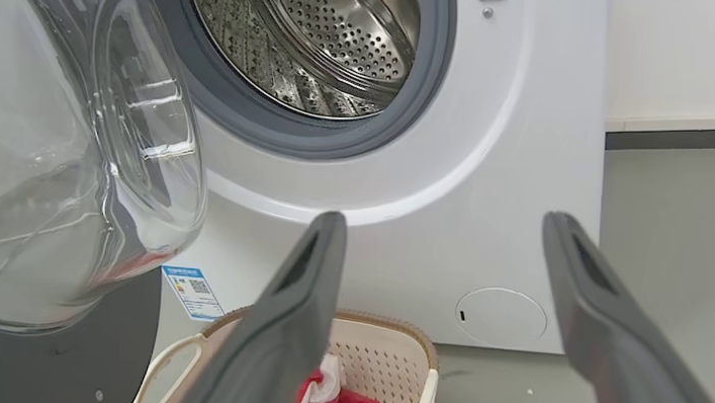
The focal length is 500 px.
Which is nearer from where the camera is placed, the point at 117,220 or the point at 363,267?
the point at 117,220

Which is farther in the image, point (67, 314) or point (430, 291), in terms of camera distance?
point (430, 291)

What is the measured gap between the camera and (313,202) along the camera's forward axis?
615 mm

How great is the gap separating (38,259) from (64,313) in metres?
0.039

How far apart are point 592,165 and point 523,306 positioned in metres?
0.211

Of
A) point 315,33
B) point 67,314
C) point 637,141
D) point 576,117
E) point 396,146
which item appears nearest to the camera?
point 67,314

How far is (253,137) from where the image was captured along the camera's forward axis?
59.7 centimetres

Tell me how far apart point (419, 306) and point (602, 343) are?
577 millimetres

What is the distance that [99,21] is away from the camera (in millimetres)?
377

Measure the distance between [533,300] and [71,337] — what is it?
0.451 m

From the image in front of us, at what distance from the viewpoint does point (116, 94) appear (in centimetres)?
38.3

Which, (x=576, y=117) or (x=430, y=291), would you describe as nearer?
(x=576, y=117)

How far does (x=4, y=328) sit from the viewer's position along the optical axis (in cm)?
29.6

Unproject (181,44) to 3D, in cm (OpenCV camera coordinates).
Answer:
(-18.9, -17.2, 57.6)

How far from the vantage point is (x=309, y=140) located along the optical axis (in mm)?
573

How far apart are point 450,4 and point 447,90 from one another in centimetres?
8.0

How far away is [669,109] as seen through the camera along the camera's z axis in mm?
936

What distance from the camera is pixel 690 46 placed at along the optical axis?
0.860 metres

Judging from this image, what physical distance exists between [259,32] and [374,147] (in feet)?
1.166

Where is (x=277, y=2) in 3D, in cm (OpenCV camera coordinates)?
(-12.9, -32.7, 84.8)

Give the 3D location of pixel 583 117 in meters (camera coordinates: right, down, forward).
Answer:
(0.201, -0.076, 0.424)

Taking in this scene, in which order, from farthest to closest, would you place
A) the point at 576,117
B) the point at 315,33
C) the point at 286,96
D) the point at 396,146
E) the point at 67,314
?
the point at 315,33, the point at 286,96, the point at 396,146, the point at 576,117, the point at 67,314

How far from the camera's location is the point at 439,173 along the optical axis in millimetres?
532
